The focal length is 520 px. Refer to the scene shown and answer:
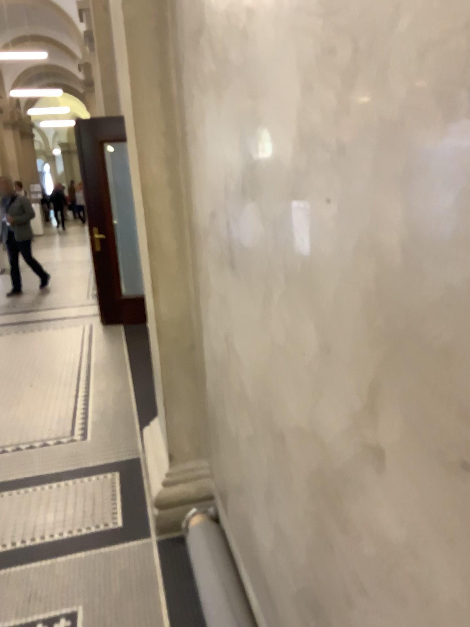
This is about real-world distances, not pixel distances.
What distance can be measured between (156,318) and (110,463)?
1.18m

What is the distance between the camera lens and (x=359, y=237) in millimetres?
692

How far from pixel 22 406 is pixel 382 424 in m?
3.57

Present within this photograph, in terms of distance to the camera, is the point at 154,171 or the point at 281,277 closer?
the point at 281,277

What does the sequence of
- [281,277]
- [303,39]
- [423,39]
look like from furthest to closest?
[281,277]
[303,39]
[423,39]

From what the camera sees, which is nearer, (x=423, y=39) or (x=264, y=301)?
(x=423, y=39)

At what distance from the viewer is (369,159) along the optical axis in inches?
25.3

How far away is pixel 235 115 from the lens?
1207mm

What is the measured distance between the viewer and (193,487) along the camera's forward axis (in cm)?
230

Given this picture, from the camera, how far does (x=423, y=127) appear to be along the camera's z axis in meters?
0.54

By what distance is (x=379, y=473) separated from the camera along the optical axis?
0.71 meters

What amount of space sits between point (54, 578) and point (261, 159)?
189cm

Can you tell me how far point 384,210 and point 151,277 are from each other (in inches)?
61.6

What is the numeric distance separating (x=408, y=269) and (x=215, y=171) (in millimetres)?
979

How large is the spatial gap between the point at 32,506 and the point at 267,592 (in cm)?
156

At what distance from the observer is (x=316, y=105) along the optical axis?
0.78m

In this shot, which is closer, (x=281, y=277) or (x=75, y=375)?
(x=281, y=277)

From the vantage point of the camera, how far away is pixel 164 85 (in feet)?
6.47

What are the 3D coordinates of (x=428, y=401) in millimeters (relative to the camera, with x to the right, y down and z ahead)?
(216, 101, 581)

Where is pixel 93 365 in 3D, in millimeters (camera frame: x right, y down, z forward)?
(-1249, 465, 4531)

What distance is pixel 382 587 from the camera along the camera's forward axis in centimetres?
75

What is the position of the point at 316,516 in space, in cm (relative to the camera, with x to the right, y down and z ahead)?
(15, 39, 99)

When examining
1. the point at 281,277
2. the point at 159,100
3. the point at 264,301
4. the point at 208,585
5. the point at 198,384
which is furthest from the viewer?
the point at 198,384
